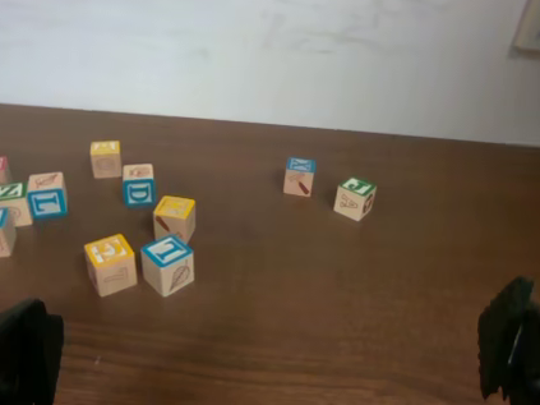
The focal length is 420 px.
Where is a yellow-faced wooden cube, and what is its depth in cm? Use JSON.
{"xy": [109, 252], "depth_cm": 31.8}
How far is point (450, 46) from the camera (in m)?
0.566
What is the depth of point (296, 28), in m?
0.565
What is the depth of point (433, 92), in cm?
60.0
